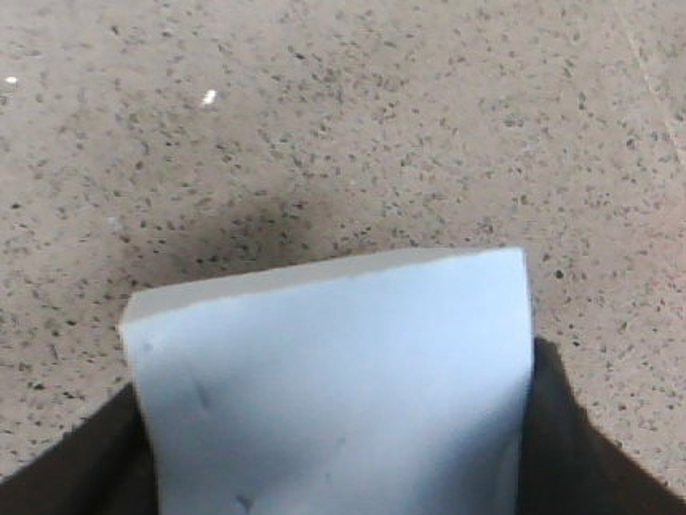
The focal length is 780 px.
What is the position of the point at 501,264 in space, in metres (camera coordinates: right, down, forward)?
(0.023, 0.001, 0.114)

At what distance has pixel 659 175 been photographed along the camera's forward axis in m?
0.29

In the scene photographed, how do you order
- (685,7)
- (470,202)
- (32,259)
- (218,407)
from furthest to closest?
(685,7), (470,202), (32,259), (218,407)

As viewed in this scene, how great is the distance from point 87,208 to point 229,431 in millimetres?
166

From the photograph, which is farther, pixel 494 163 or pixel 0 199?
pixel 494 163

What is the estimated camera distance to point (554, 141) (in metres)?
0.28

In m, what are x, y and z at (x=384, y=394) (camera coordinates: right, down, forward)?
(0.006, 0.020, 0.111)

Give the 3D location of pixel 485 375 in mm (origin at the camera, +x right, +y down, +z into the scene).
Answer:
(21, 17, 115)

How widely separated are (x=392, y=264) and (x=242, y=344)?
25 millimetres

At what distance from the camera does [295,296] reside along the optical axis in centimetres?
10.7

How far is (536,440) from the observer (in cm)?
11.1

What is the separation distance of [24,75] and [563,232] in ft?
0.62

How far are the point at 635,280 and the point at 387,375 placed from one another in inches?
7.75

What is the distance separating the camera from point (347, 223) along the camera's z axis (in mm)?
268

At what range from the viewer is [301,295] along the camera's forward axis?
0.11 m

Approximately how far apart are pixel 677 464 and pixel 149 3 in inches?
9.52

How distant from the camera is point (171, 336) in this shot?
0.342ft

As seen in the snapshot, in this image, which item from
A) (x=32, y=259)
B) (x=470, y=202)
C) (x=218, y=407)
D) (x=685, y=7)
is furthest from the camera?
(x=685, y=7)

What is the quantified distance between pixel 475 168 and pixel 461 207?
1.5 cm

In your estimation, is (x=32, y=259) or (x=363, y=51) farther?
(x=363, y=51)

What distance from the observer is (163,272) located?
25.6 centimetres

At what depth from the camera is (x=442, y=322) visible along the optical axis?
113 millimetres

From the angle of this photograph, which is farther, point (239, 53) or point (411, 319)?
point (239, 53)
